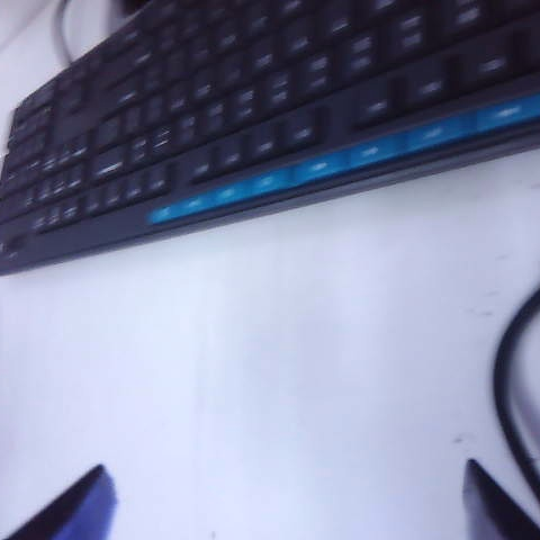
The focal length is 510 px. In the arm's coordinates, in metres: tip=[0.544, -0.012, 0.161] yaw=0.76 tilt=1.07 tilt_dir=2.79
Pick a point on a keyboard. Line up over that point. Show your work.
Keyboard: pixel (216, 113)
Going straight down, the gripper lands at: (464, 468)
Error right in the image ≈ -0.087 m
Error up in the image ≈ 0.139 m
Image right, in the arm's axes = (cos(yaw), sin(yaw)) = (cos(0.76), sin(0.76)) = (0.725, 0.689)
Image up, in the arm's axes = (-sin(yaw), cos(yaw)) = (-0.689, 0.725)
Move = error right × image right + error up × image up = -0.087 × (0.725, 0.689) + 0.139 × (-0.689, 0.725) = (-0.159, 0.041) m
New position = tip + move = (0.544, -0.012) + (-0.159, 0.041) = (0.385, 0.029) m
Distance to move = √((-0.159)² + 0.041²) = 0.164 m
Lined up before the move (within 0.02 m)? 0.164 ≥ 0.02, so no
